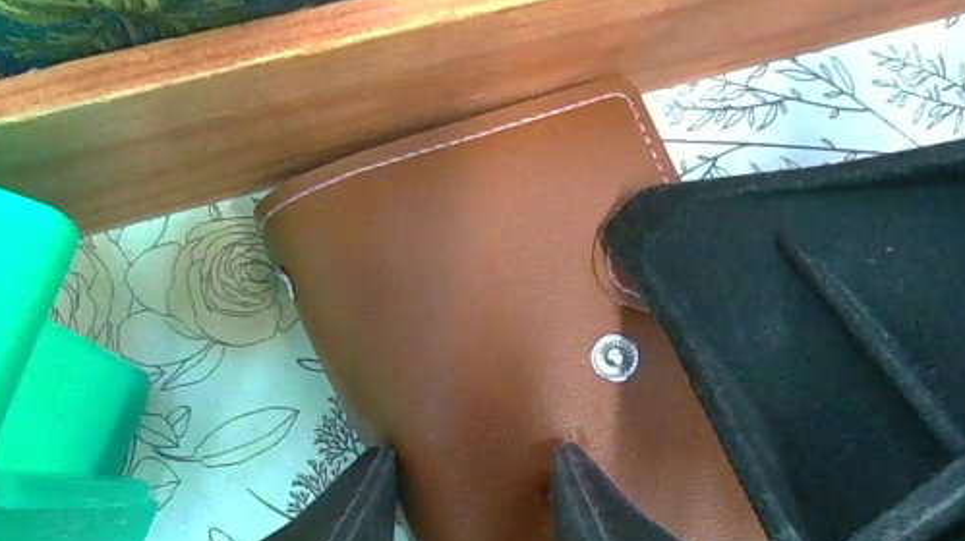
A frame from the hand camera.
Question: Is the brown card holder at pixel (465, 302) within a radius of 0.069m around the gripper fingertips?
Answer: yes

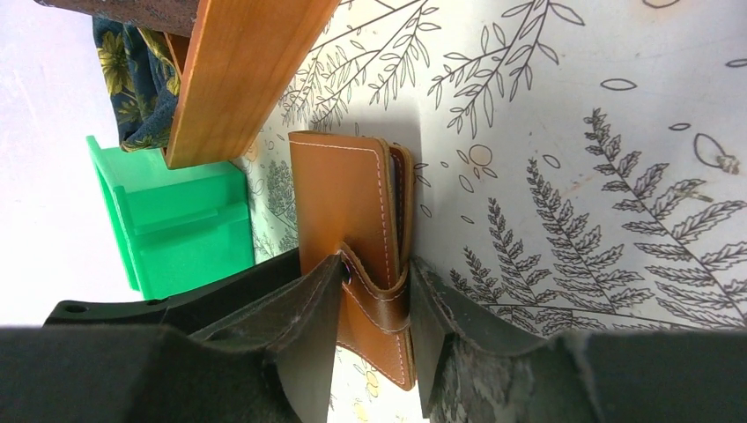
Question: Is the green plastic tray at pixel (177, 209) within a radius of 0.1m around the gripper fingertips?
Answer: no

